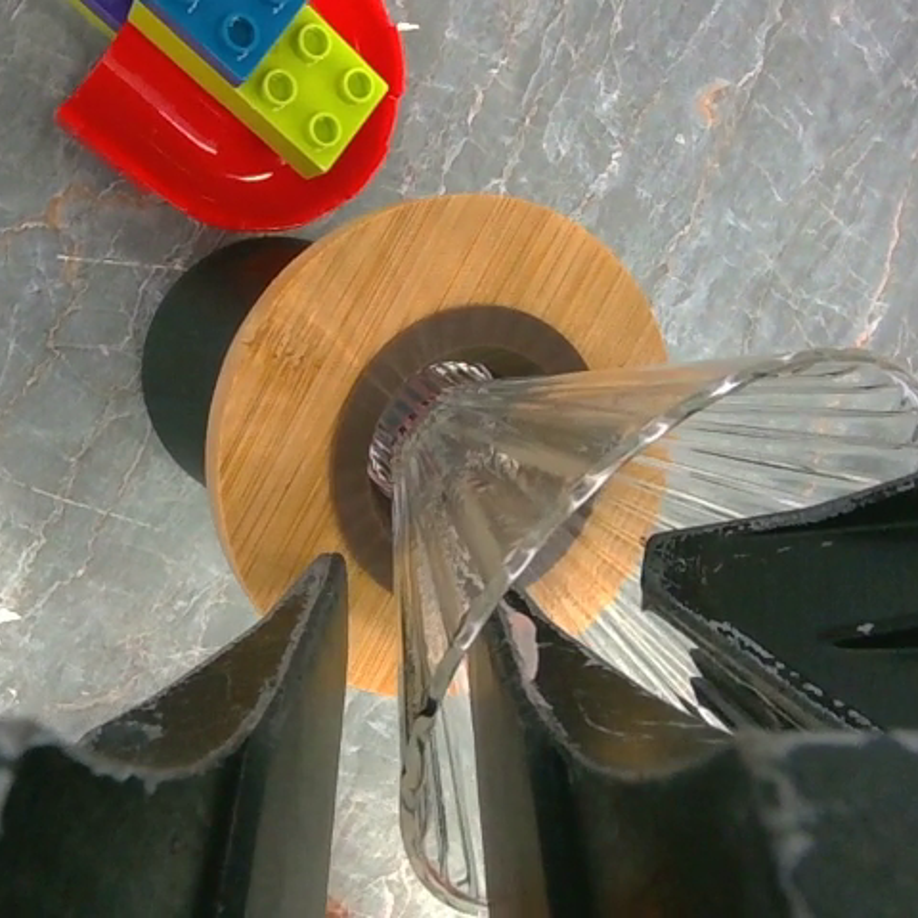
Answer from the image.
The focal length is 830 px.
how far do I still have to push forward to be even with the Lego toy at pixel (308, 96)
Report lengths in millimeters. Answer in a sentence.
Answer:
Moving straight along its axis, the tool tip reaches the level of the Lego toy at pixel (308, 96) after 142 millimeters.
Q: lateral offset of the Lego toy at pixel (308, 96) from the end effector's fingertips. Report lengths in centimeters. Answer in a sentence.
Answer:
To be in line with the Lego toy at pixel (308, 96), the fingertips should slide 2.6 centimeters to the left.
